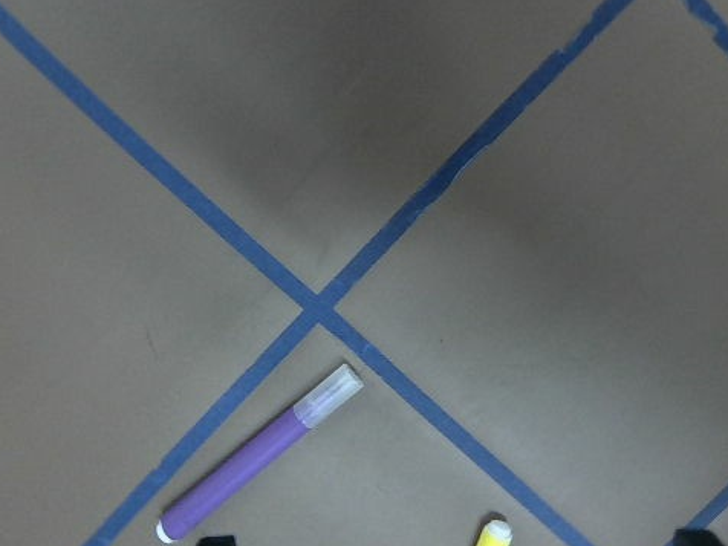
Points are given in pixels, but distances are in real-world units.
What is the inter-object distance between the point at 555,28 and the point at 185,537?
12.75 inches

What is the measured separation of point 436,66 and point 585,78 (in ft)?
0.243

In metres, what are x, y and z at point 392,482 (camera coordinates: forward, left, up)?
(0.378, -0.015, -0.113)

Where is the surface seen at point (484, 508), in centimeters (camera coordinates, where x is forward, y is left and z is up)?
(38.1, -6.6, -12.9)

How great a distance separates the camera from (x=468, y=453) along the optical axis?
377 millimetres

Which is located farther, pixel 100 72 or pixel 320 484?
pixel 320 484

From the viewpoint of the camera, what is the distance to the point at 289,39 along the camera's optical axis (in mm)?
344

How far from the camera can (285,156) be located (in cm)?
35.2

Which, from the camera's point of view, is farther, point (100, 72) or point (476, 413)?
point (476, 413)

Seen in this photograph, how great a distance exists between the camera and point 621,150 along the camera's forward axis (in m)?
0.355

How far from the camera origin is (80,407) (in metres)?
0.368

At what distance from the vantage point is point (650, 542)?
1.268 ft

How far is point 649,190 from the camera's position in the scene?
0.358 m

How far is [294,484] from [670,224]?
9.43 inches

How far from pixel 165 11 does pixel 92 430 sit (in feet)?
0.694

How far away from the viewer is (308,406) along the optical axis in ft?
1.186

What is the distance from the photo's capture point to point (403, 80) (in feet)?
1.142

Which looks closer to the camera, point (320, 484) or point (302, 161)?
point (302, 161)

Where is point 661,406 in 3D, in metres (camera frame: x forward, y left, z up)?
(0.375, -0.161, -0.072)

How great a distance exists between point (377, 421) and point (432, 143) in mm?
147
